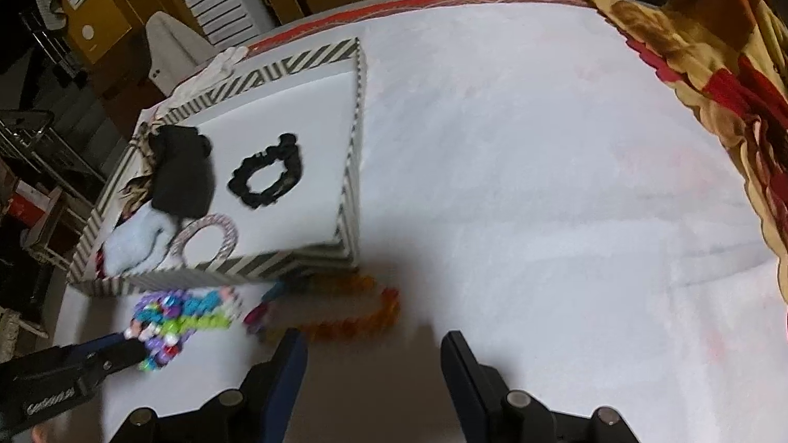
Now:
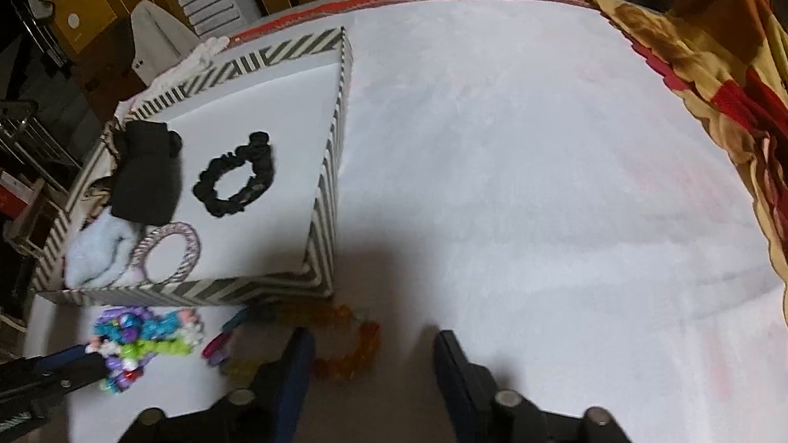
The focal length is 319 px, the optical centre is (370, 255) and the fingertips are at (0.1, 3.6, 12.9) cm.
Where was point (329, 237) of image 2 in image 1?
[354, 219]
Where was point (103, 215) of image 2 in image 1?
[142, 209]
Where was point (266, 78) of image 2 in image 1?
[288, 85]
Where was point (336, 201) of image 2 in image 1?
[359, 190]
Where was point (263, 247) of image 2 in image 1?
[297, 229]
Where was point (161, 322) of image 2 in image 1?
[202, 300]
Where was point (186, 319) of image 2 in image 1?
[226, 295]
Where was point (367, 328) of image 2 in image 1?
[389, 293]
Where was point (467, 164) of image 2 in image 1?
[472, 157]
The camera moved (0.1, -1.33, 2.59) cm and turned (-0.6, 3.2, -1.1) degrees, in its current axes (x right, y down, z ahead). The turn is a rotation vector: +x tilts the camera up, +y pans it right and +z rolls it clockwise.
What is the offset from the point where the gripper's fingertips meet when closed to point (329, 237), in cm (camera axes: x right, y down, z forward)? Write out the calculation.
Same point in image 1: (354, 219)
Lens distortion: small
Without the rotation = (354, 219) rotated by (0.6, -3.2, 1.1) degrees = (337, 215)
Disparity in y = 215 - 237 = -22 px
Pixels from centre = 215 - 255 = -40 px
Depth = (focal length * move down - pixels from centre * move ahead) / disparity = (319 * (-1.33) - (-40) * 2.59) / (-22) = (-424.27 - (-103.6)) / (-22) = -320.67 / (-22) = 14.6 cm
Right of the camera = (x - centre x) * depth / focal length = (329 - 370) * 14.6 / 319 = -1.9 cm
Down from the camera = (y - centre y) * depth / focal length = (237 - 255) * 14.6 / 319 = -0.8 cm
From the fingertips = (right, down, depth) - fingertips = (-1.9, -0.8, 14.6) - (0.1, 3.6, 12.9) = (-2.0, -4.4, 1.7) cm
If I closed now, would that point be between the fingertips? no
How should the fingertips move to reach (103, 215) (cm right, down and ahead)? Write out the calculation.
Same point in image 1: (142, 209)
Lens distortion: large, but it mostly cancels out here
Without the rotation = (142, 209) rotated by (0.6, -3.2, 1.1) degrees = (115, 199)
Disparity in y = 199 - 215 = -16 px
Pixels from centre = 199 - 255 = -56 px
Depth = (focal length * move down - pixels from centre * move ahead) / disparity = (319 * (-1.33) - (-56) * 2.59) / (-16) = (-424.27 - (-145.04)) / (-16) = -279.23 / (-16) = 17.5 cm
Right of the camera: about -20.0 cm
Down from the camera: about -3.0 cm
From the fingertips = (right, down, depth) - fingertips = (-20.0, -3.0, 17.5) - (0.1, 3.6, 12.9) = (-20.1, -6.6, 4.6) cm
If I closed now, would that point be between the fingertips? no
